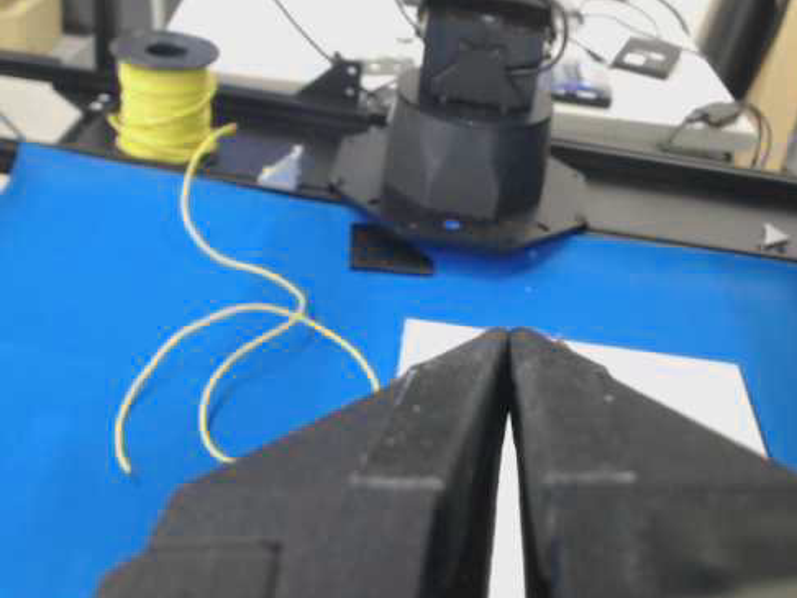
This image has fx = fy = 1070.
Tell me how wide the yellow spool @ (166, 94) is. Around 6.4 cm
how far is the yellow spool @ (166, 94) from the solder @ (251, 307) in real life Around 21.8 cm
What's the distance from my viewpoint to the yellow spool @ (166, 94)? Around 75.2 cm
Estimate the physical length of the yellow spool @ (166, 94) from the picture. Around 9.6 cm
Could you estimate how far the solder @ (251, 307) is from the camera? Around 62.5 cm
